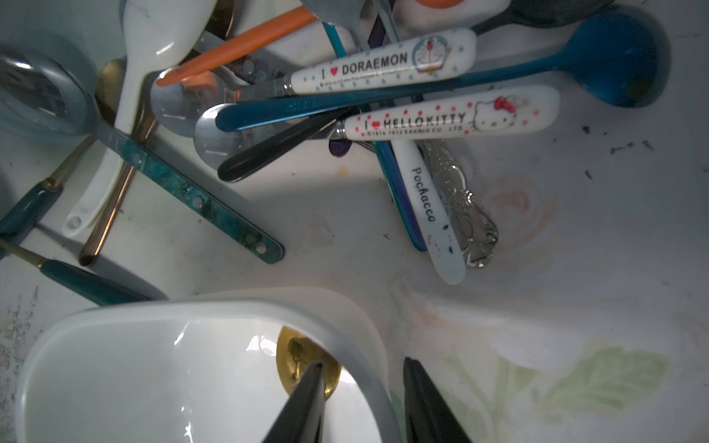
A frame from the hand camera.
Q1. What's the difference between how far the point at (109,160) is and how far the point at (332,240) is from the camera in cm? Round it.
A1. ~3 centimeters

Q2. The point at (516,143) is how far from the camera in cm? Round it.
A2. ~13 centimeters

Q3. Give the 3D distance separating the point at (332,240) and the point at (109,160). Measure in cm. Round it.
A3. ~17 centimeters

Q4. distance camera the point at (619,79)
Measure in cm. Round it.
A4. ~11 centimeters

Q5. Estimate the distance from the camera to the point at (416,148). Measure in cm. Round it.
A5. ~12 centimeters

Q6. What's the z-distance of the point at (428,271) from the camera in cm? Round it.
A6. ~14 centimeters

Q7. depth of the point at (613,193)
Measure in cm. Round it.
A7. ~12 centimeters

